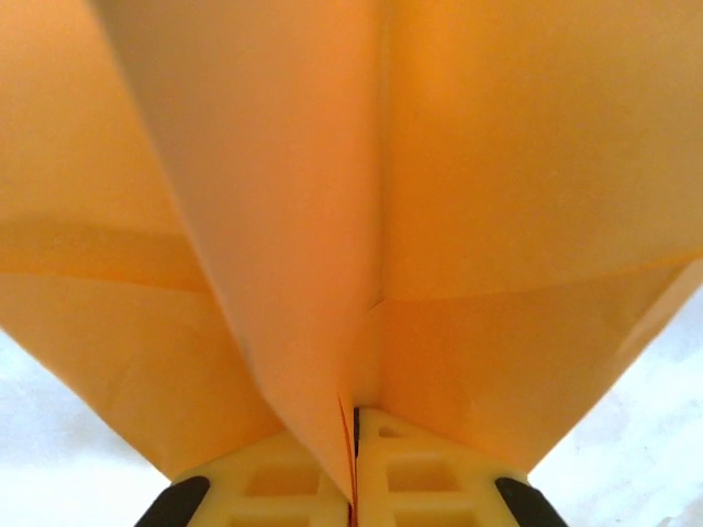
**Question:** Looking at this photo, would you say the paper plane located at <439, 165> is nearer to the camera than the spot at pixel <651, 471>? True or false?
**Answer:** True

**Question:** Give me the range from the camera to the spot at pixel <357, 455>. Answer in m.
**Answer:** 0.071 m

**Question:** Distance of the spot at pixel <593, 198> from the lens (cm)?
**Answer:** 8.0 cm

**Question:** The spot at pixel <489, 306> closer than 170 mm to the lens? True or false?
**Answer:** True

